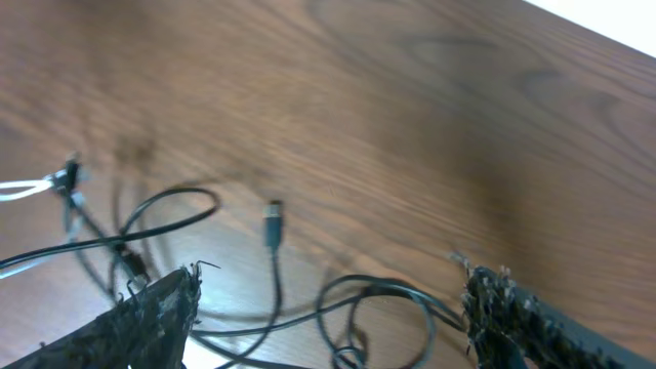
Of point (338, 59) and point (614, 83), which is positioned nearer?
point (338, 59)

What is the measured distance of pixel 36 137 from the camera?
1.030ft

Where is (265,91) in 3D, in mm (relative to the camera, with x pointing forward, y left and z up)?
(336, 59, 92)

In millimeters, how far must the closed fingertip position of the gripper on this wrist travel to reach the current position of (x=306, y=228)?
231

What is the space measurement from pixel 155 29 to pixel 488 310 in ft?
1.244

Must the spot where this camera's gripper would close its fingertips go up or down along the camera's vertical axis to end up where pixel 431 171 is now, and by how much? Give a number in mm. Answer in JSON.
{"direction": "up", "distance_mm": 46}

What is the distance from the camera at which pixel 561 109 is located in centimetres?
36.0

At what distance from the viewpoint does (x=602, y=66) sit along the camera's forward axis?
36.9 centimetres

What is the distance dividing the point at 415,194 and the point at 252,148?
6.69 inches

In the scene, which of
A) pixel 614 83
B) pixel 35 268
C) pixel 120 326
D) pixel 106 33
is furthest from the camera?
pixel 614 83

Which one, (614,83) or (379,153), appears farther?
(614,83)

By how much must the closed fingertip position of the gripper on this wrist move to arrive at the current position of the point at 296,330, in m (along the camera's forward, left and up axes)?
(0.220, 0.026, -0.105)

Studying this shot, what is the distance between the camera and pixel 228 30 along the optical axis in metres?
0.340

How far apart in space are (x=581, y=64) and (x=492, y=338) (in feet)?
1.369

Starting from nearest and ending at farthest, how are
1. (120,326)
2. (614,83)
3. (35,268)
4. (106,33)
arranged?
(120,326) → (35,268) → (106,33) → (614,83)

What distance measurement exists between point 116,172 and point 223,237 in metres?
0.120

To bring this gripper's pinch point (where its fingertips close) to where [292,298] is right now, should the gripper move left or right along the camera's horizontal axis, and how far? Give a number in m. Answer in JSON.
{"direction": "left", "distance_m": 0.030}

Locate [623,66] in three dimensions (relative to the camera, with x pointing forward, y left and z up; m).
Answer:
(0.371, -0.337, 0.131)

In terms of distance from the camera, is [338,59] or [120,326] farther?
[338,59]

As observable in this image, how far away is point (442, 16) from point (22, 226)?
1.535 feet

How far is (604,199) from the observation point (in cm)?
35.3

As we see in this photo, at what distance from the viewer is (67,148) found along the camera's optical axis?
31.5cm

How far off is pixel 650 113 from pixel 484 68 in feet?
0.643

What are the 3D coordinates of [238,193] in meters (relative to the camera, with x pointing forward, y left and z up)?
(0.324, 0.084, -0.010)

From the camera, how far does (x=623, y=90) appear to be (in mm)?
368

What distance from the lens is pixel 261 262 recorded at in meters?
0.319

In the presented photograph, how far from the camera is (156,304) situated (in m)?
0.072
